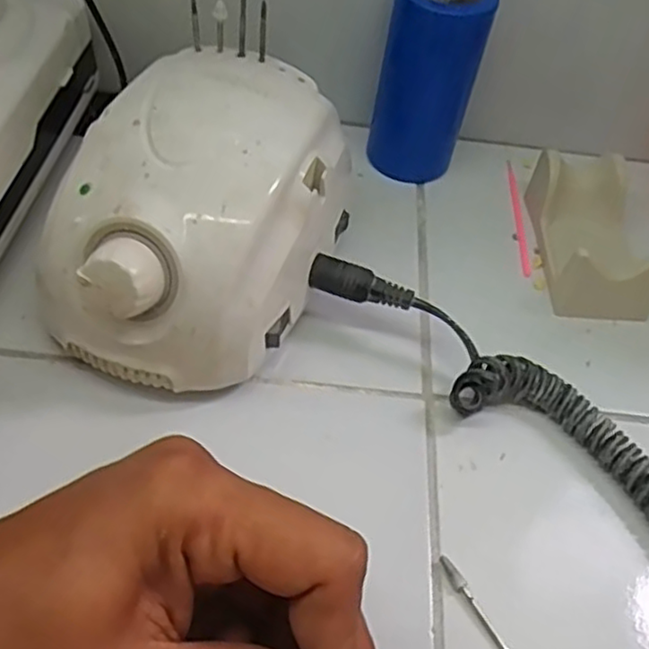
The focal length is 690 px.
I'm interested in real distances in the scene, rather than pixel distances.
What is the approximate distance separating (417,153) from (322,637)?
273 mm

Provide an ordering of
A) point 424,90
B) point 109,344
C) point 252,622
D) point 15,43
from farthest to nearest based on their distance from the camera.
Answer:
point 424,90, point 15,43, point 109,344, point 252,622

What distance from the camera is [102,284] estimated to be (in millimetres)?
247

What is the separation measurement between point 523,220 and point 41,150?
0.251 meters

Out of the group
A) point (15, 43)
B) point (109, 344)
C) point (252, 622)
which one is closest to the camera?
point (252, 622)

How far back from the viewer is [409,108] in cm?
36.6

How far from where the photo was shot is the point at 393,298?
30.3 cm

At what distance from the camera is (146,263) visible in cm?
25.5

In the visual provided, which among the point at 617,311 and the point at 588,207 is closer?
the point at 617,311

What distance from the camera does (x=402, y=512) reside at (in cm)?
27.0

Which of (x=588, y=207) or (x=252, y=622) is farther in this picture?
(x=588, y=207)

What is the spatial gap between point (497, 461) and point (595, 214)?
16.0cm

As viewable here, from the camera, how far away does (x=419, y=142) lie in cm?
38.0

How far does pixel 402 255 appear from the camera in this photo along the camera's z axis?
1.178ft

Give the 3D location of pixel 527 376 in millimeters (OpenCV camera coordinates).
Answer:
(87, 22, 297)

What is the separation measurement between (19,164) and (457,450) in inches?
9.03

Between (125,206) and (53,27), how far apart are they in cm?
13.7

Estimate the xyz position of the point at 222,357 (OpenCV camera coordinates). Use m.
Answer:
(-0.040, 0.013, 0.275)

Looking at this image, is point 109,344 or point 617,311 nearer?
point 109,344

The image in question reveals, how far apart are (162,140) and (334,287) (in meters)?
0.093

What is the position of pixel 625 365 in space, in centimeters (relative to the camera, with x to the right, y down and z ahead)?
(14.3, 1.9, 33.0)

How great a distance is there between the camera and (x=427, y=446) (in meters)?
0.291

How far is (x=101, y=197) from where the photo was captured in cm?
26.2
